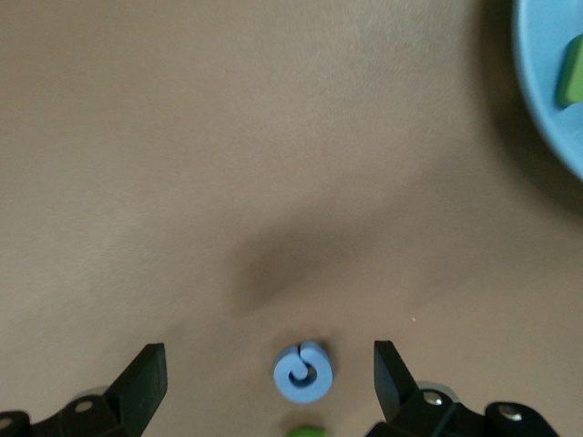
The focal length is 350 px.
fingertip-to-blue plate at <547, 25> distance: 19.8 centimetres
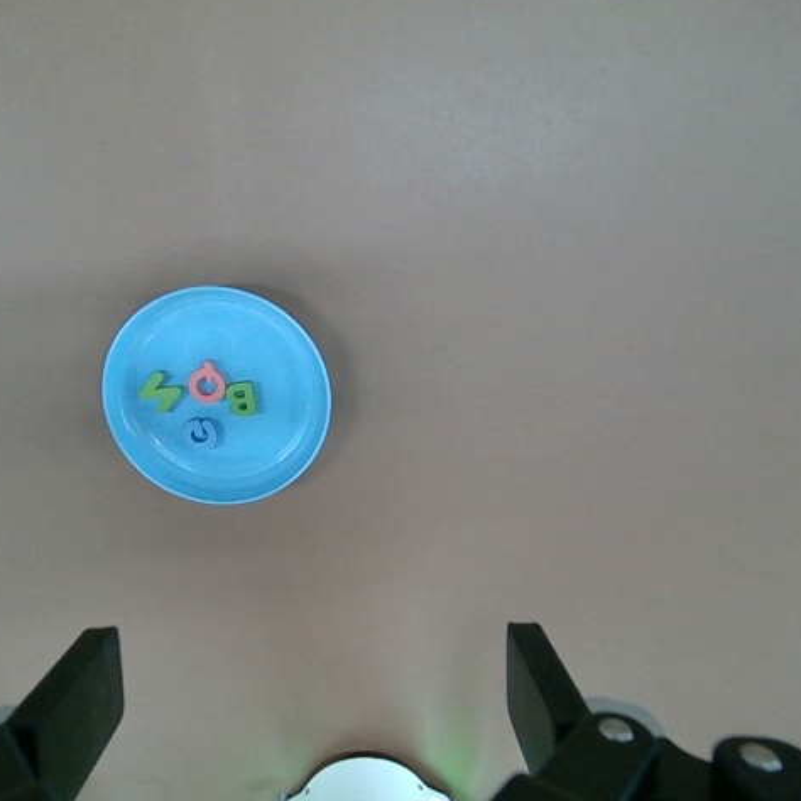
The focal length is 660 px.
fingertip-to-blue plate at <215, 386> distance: 43.6 centimetres
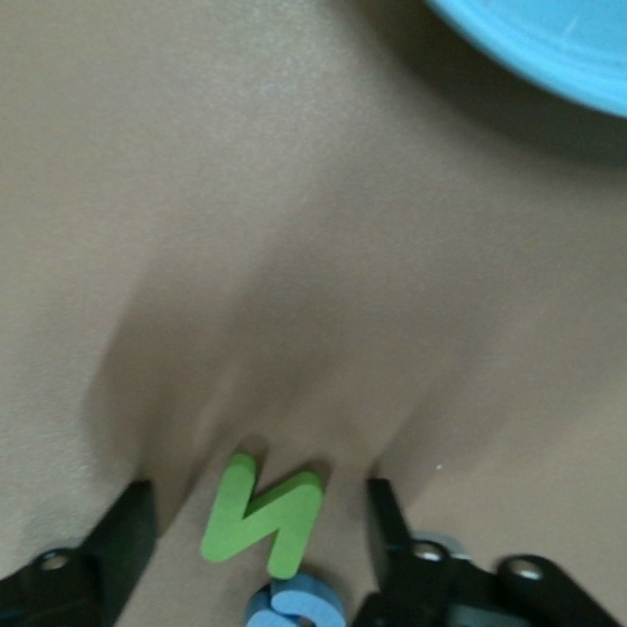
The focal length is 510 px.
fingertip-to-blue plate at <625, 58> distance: 16.0 centimetres
